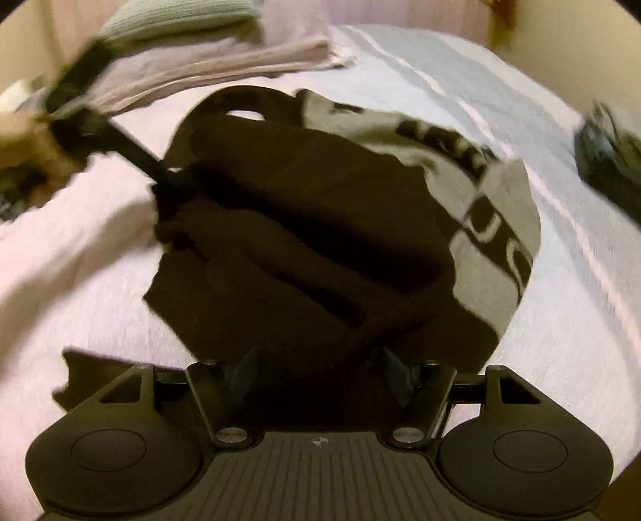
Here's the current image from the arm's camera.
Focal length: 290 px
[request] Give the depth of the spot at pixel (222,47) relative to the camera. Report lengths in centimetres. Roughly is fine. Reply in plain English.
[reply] The estimated depth of the spot at pixel (222,47) from the camera is 48 centimetres.
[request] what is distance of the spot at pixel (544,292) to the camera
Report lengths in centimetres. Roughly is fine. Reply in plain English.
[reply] In this image, the depth of the spot at pixel (544,292) is roughly 21 centimetres.
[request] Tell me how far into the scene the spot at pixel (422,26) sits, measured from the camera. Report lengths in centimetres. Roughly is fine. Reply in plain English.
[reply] The spot at pixel (422,26) lies at roughly 111 centimetres from the camera.
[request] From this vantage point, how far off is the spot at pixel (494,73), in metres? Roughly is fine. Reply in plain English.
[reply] The spot at pixel (494,73) lies at roughly 0.57 metres from the camera.
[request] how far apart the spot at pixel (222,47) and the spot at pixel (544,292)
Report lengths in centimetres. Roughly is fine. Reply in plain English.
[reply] A string stretched from the spot at pixel (222,47) to the spot at pixel (544,292) would measure 68 centimetres.
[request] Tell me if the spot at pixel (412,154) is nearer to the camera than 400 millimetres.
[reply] yep
